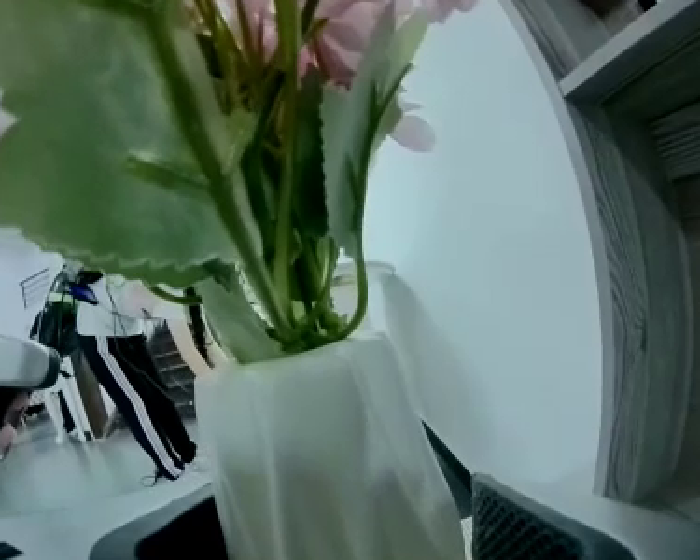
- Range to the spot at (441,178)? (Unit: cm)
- Roughly 64.5 centimetres from the viewpoint.
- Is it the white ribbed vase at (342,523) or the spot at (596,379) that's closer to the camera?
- The closer one is the white ribbed vase at (342,523).
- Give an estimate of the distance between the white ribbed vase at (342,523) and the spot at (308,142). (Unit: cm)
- Looks like 10.8 centimetres.
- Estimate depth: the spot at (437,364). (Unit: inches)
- I'd say 34.1 inches.
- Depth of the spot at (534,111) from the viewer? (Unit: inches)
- 12.9 inches, roughly.
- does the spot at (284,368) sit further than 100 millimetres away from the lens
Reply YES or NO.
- NO.
